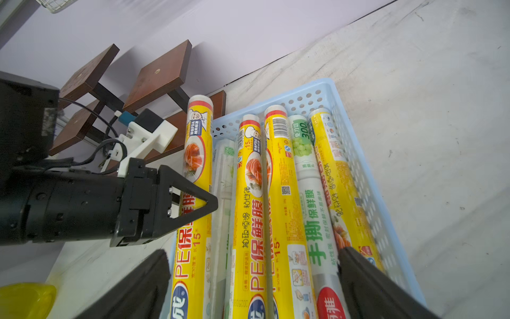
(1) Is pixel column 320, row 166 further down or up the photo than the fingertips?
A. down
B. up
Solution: B
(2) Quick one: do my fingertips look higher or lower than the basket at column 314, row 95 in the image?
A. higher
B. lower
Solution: B
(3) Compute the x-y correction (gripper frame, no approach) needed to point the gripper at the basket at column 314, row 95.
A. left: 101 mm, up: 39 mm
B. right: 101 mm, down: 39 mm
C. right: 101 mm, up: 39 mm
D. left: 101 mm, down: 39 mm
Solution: C
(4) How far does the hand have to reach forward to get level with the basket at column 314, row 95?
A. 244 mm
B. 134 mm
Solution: A
